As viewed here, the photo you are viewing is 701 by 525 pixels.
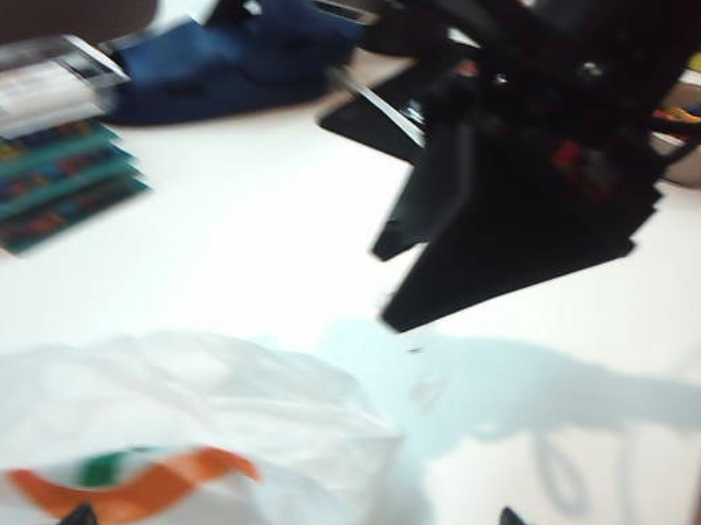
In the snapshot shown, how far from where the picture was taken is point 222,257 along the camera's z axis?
0.487 meters

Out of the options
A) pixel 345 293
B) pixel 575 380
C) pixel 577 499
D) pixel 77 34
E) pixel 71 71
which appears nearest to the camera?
pixel 577 499

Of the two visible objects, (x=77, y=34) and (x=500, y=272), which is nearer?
(x=500, y=272)

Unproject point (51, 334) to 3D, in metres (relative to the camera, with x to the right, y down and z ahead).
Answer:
(-0.196, 0.047, 0.410)

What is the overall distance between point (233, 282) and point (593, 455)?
272mm

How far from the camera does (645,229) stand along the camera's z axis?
1.892ft

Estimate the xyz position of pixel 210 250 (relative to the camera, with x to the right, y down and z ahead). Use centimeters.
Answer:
(-11.1, -0.9, 49.2)

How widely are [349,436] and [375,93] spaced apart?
0.482 m

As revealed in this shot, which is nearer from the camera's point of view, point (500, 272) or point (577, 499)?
point (500, 272)

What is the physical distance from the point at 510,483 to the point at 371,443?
0.082m

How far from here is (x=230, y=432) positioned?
12.70 inches

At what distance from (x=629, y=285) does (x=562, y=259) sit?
347 mm

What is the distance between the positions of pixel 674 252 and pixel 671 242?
1.5 cm

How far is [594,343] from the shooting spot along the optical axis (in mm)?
450

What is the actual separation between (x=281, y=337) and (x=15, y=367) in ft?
0.542

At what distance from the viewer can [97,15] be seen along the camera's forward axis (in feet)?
2.291

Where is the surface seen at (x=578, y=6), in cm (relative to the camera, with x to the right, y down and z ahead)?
(7.6, -8.5, 20.9)

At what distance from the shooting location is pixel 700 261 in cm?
54.2

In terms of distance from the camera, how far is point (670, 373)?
0.432 metres

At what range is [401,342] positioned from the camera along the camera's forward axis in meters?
0.434

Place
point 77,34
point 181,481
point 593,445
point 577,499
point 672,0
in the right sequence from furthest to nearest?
point 77,34 → point 593,445 → point 577,499 → point 672,0 → point 181,481

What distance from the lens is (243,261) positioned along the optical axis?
1.592 feet

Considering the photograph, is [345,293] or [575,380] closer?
[575,380]
